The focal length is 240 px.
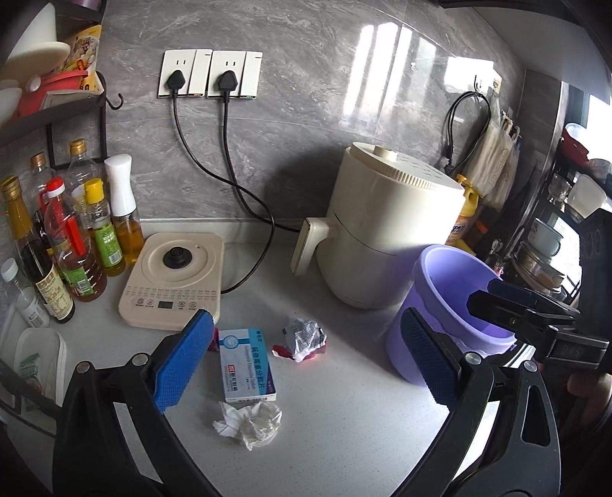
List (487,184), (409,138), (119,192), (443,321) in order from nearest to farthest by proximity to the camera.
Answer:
(443,321) → (119,192) → (409,138) → (487,184)

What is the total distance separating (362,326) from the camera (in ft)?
1.261

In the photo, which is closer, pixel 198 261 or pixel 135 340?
pixel 135 340

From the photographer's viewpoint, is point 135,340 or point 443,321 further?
point 135,340

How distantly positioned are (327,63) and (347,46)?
0.059 meters

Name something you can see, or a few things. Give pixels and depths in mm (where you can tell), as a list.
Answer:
- purple plastic bucket (451, 302)
- crumpled white tissue (250, 422): 208 mm
- white air fryer (386, 229): 316 mm
- blue-and-white medicine box (247, 365): 269 mm

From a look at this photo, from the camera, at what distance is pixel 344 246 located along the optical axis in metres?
0.378

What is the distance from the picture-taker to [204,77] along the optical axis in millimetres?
291

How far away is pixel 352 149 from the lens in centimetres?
36.1

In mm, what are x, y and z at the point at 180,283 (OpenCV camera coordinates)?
(-204, 62, 344)

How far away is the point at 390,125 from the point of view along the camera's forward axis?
0.448 metres

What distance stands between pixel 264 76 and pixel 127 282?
42.3 cm

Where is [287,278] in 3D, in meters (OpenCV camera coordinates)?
(-0.034, 0.064, 0.448)

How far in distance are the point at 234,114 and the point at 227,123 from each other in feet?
0.066

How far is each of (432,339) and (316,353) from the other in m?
0.256

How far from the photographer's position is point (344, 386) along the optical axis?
288 millimetres

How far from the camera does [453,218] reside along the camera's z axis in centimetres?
33.7

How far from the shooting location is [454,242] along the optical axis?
25.19 inches
